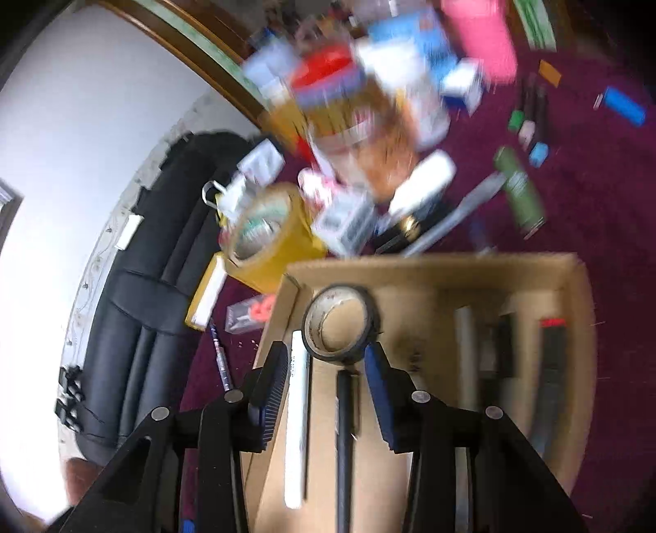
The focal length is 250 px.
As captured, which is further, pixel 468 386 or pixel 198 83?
pixel 198 83

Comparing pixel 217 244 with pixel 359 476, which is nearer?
pixel 359 476

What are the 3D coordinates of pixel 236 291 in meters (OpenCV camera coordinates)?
(-0.105, 0.010, 0.291)

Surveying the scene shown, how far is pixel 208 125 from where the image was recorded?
1.19m

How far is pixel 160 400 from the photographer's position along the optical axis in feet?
2.58

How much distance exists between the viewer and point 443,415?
6.4 cm

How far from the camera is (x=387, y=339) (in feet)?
0.53

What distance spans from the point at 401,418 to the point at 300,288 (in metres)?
0.15

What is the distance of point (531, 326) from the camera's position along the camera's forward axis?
0.11 metres

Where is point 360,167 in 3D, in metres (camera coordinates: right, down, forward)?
(0.028, -0.091, 0.182)

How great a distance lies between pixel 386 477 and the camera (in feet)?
0.39

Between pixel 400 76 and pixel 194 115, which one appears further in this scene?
pixel 194 115

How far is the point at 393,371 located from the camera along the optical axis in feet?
0.29

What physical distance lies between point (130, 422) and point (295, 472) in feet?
3.52

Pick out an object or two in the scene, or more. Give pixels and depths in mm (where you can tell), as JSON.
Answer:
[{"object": "black pen", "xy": [345, 443], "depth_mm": 138}, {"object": "shallow cardboard tray", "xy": [582, 328]}, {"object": "white marker", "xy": [296, 427], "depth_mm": 159}, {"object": "black tape roll", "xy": [340, 326], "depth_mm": 188}, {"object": "blue pen", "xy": [219, 361], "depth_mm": 244}, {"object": "yellow tape roll", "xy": [267, 234]}]

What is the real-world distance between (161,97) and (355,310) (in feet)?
5.22

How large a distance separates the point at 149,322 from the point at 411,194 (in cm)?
102.0

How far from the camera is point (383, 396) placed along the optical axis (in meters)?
0.08
